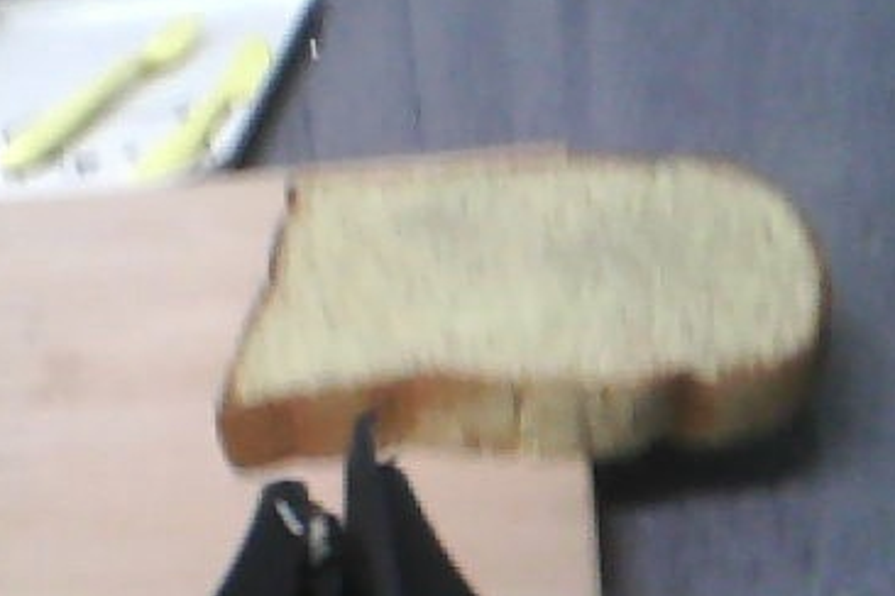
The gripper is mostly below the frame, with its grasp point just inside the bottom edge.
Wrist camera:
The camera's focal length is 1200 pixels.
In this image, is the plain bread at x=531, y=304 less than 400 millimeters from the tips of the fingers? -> yes
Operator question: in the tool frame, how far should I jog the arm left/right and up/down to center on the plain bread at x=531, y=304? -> 48 millimeters right, then 47 millimeters down
